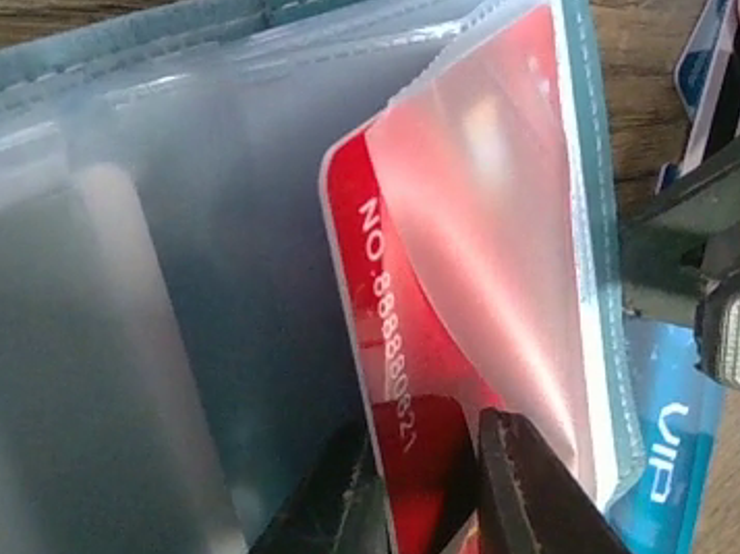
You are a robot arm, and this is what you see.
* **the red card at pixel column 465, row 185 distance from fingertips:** 33 mm.
